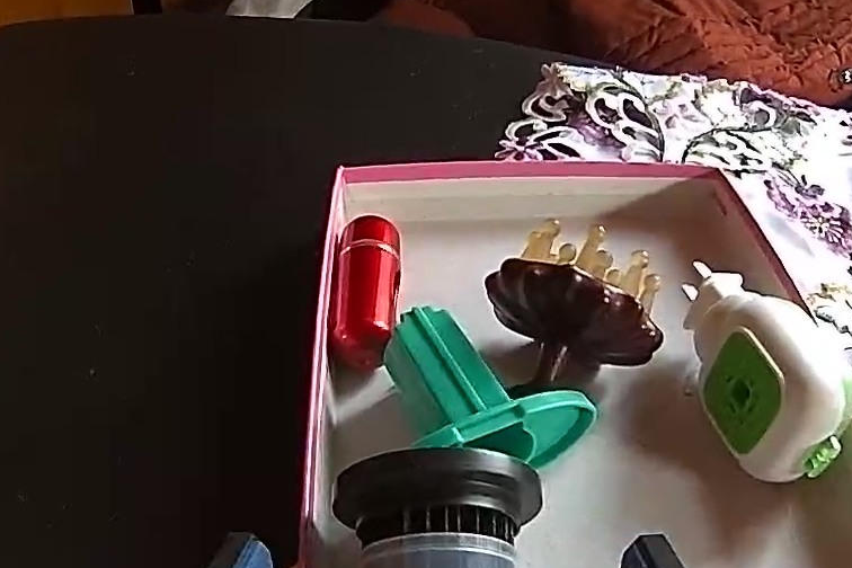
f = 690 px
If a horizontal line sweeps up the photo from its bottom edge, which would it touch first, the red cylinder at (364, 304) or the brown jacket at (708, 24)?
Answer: the red cylinder
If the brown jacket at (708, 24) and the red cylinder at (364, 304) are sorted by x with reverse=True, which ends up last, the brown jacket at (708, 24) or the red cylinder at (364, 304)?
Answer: the red cylinder
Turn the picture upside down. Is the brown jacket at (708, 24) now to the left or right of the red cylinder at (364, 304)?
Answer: left
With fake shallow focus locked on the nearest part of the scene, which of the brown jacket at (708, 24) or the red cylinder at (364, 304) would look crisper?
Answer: the red cylinder
